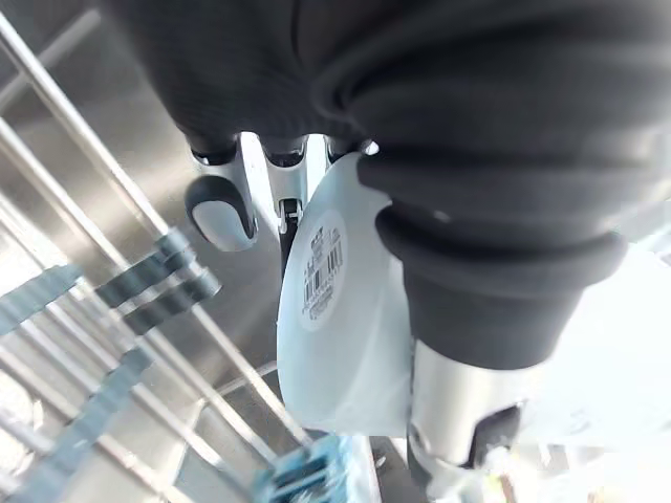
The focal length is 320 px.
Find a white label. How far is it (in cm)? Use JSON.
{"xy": [325, 262], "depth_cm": 9.6}
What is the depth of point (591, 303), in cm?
9.0
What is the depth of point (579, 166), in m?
0.043
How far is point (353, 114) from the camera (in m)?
0.058
